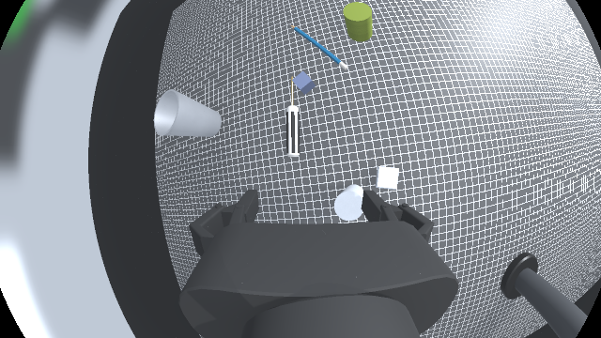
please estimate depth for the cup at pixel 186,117 26.2cm
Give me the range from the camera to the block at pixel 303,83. 27.8cm
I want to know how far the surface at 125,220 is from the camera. 161.7cm
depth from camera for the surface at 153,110 138.5cm
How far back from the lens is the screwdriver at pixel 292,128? 28.6cm
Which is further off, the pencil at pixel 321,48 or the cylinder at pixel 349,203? The pencil
